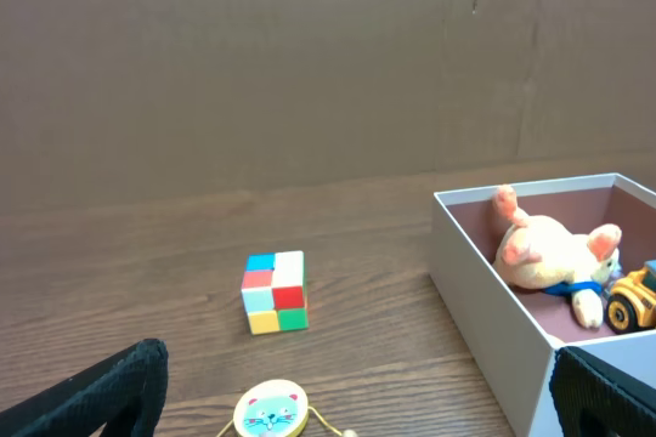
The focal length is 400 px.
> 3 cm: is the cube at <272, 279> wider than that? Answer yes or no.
Yes.
